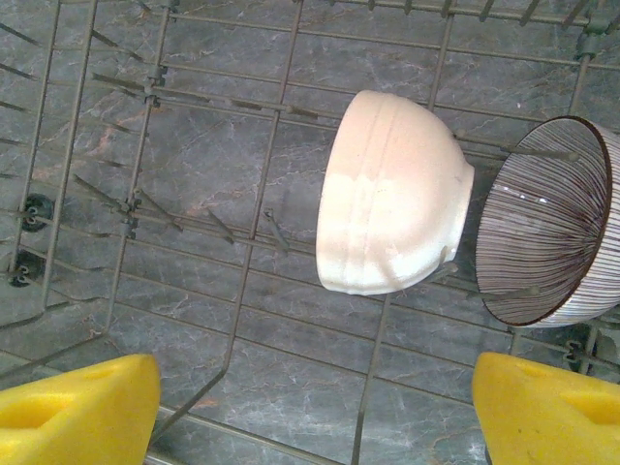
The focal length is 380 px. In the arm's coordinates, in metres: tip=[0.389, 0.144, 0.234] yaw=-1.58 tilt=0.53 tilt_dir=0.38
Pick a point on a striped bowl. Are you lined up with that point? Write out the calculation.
Striped bowl: at (552, 228)
Going straight down, the gripper lands at: (359, 302)
Offset right in the image ≈ 0.114 m
Offset up in the image ≈ 0.040 m
Image right, in the arm's axes = (cos(yaw), sin(yaw)) = (cos(-1.58), sin(-1.58)) = (-0.009, -1.000)
Image up, in the arm's axes = (-sin(yaw), cos(yaw)) = (1.000, -0.009)
Move = offset right * image right + offset up * image up = 0.114 * (-0.009, -1.000) + 0.040 * (1.000, -0.009) = (0.039, -0.114) m
New position = tip + move = (0.389, 0.144) + (0.039, -0.114) = (0.428, 0.030) m
Length of the move = sqrt(0.039^2 + (-0.114)^2) = 0.120 m
Lined up (within 0.02 m)? 0.120 >= 0.02, so no
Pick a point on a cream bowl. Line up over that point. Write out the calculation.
Cream bowl: at (392, 208)
Going straight down, the gripper lands at: (359, 302)
Offset right in the image ≈ 0.018 m
Offset up in the image ≈ 0.046 m
Image right, in the arm's axes = (cos(yaw), sin(yaw)) = (cos(-1.58), sin(-1.58)) = (-0.009, -1.000)
Image up, in the arm's axes = (-sin(yaw), cos(yaw)) = (1.000, -0.009)
Move = offset right * image right + offset up * image up = 0.018 * (-0.009, -1.000) + 0.046 * (1.000, -0.009) = (0.046, -0.018) m
New position = tip + move = (0.389, 0.144) + (0.046, -0.018) = (0.435, 0.126) m
Length of the move = sqrt(0.046^2 + (-0.018)^2) = 0.049 m
Lined up before the move (within 0.02 m)? 0.049 >= 0.02, so no
